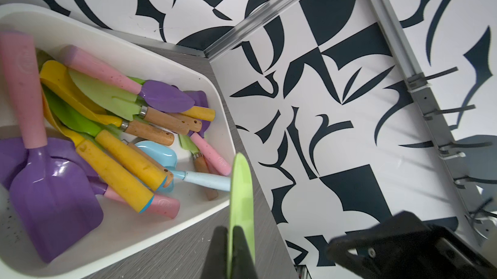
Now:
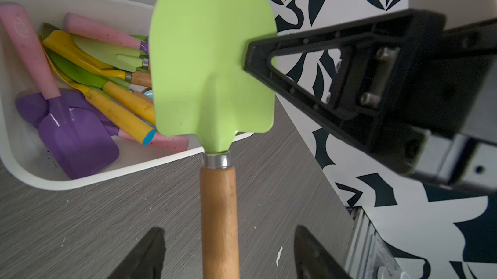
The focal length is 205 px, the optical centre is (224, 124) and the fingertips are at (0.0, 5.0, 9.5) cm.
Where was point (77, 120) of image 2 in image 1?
[59, 176]
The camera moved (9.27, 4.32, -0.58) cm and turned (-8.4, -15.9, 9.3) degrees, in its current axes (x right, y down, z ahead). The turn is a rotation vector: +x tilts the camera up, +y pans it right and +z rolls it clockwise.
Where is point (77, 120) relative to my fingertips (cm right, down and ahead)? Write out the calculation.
In image 1: (59, 176)
Lens distortion: small
With the camera's turn undone = (59, 176) rotated by (8.4, 15.9, -9.3) degrees = (146, 157)
Shift in x = 146 − 77 = 69 px
Pixels from centre = 146 − 224 = -78 px
Depth = (focal length × move right − pixels from centre × move ahead) ÷ shift = (205 × 9.27 − (-78) × (-0.58)) ÷ 69 = (1900.35 − 45.24) ÷ 69 = 1855.11 ÷ 69 = 26.9 cm
Right of the camera ≈ -19.5 cm
Down from the camera ≈ -0.4 cm
Offset = (right, down, depth) − fingertips = (-19.5, -0.4, 26.9) − (0.0, 5.0, 9.5) = (-19.5, -5.4, 17.4) cm
Would the fingertips close on that exact spot? no
